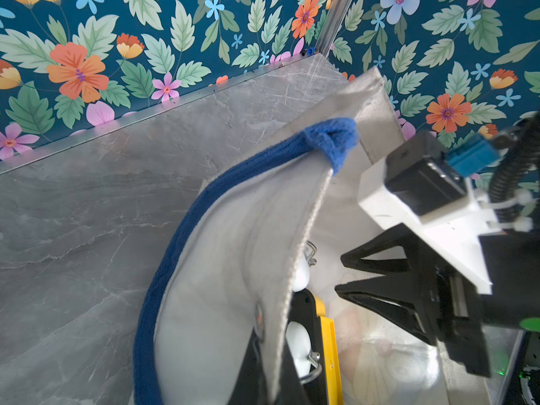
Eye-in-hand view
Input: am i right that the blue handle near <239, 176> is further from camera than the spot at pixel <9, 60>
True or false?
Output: false
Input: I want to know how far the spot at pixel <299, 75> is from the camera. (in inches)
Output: 22.8 in
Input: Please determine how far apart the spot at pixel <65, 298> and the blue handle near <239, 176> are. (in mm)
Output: 307 mm
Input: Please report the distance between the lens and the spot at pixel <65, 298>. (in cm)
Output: 28.0 cm
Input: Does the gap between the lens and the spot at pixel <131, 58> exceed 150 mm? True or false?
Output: true
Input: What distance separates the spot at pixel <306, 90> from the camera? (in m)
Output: 0.562 m
